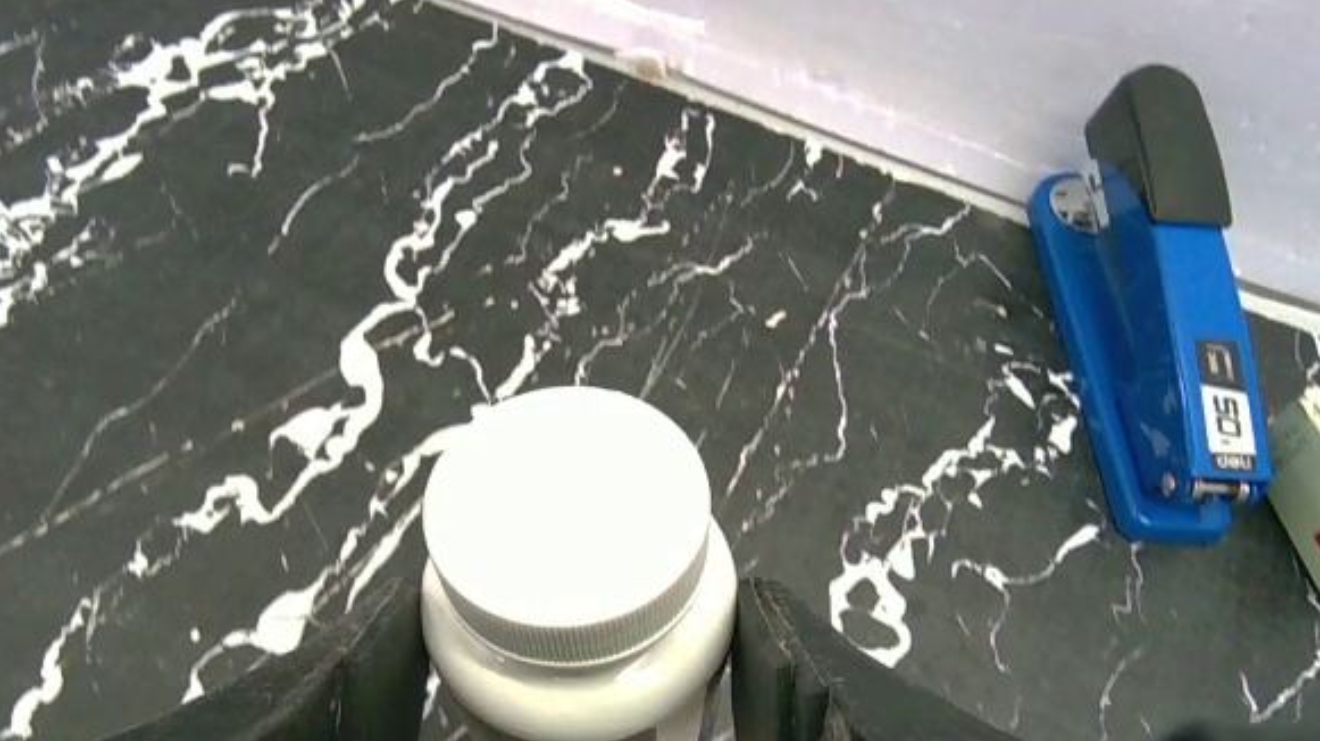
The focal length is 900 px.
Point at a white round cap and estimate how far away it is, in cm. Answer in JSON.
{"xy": [569, 503], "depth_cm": 11.9}
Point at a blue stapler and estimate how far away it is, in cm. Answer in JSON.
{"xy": [1128, 230], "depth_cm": 27.8}
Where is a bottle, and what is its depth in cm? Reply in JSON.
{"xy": [578, 598], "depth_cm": 11.2}
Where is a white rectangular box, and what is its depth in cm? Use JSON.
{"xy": [1316, 435], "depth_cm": 25.3}
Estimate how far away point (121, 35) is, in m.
0.35
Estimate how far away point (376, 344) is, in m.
0.28
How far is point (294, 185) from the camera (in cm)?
31.6
